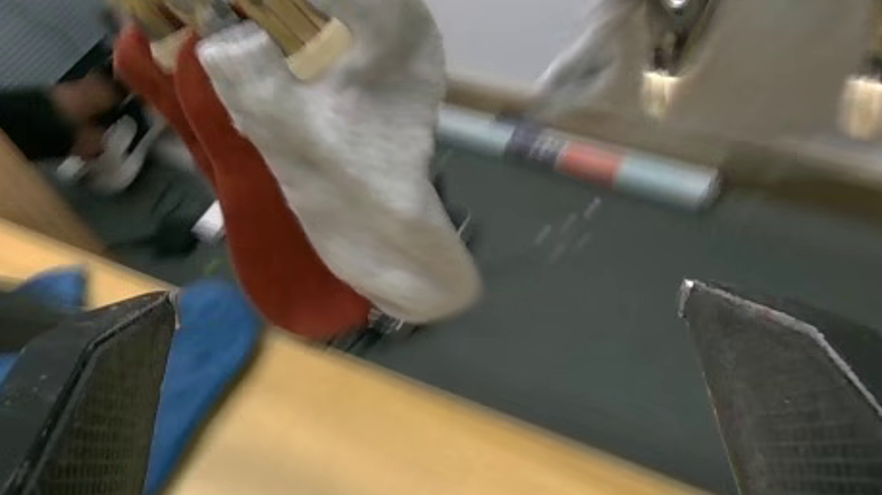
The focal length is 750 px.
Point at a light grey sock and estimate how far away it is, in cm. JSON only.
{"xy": [341, 137], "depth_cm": 25.1}
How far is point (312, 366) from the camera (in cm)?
36.9
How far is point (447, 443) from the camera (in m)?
0.328
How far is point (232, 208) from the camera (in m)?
0.322
